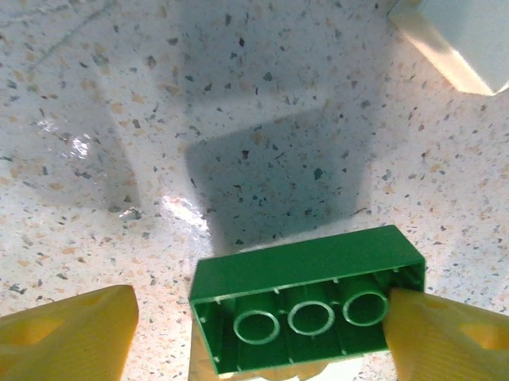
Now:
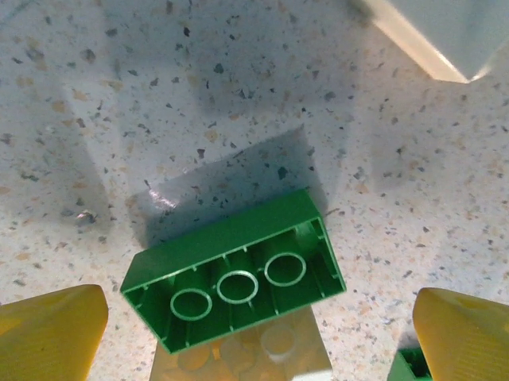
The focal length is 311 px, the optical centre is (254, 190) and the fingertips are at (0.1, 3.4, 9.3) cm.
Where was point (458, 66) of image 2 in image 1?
[486, 80]
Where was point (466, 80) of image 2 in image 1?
[491, 93]
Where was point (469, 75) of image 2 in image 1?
[495, 88]
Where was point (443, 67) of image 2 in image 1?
[473, 81]
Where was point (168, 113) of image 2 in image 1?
[218, 116]
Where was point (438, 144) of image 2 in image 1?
[458, 150]
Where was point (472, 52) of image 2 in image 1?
[498, 69]
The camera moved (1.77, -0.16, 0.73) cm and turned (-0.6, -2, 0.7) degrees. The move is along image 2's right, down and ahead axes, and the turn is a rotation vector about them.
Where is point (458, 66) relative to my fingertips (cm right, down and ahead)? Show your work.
Match in image 1: (486, 80)
Lens distortion: small
Without the rotation = (486, 80) rotated by (0.6, 2, -0.7) degrees = (503, 70)
Disparity in x = 503 - 458 = 45 px
Pixels from centre = 503 - 254 = 249 px
Depth = (focal length * move right - pixels from centre * move ahead) / disparity = (311 * 1.77 - 249 * 0.73) / 45 = (550.47 - 181.77) / 45 = 368.7 / 45 = 8.2 cm
Right of the camera = (x - centre x) * depth / focal length = (458 - 254) * 8.2 / 311 = 5.4 cm
Down from the camera = (y - centre y) * depth / focal length = (66 - 190) * 8.2 / 311 = -3.3 cm
From the fingertips = (right, down, depth) - fingertips = (5.4, -3.3, 8.2) - (0.1, 3.4, 9.3) = (5.3, -6.7, -1.1) cm
Would closing now pinch that exact spot? no
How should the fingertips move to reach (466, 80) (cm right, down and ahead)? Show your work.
Match in image 1: (491, 93)
Lens distortion: small
Without the rotation = (491, 93) rotated by (0.6, 2, -0.7) degrees = (508, 84)
Disparity in x = 508 - 466 = 42 px
Pixels from centre = 508 - 254 = 254 px
Depth = (focal length * move right - pixels from centre * move ahead) / disparity = (311 * 1.77 - 254 * 0.73) / 42 = (550.47 - 185.42) / 42 = 365.05 / 42 = 8.7 cm
Right of the camera = (x - centre x) * depth / focal length = (466 - 254) * 8.7 / 311 = 5.9 cm
Down from the camera = (y - centre y) * depth / focal length = (80 - 190) * 8.7 / 311 = -3.1 cm
From the fingertips = (right, down, depth) - fingertips = (5.9, -3.1, 8.7) - (0.1, 3.4, 9.3) = (5.8, -6.5, -0.6) cm
Would closing now pinch that exact spot? no
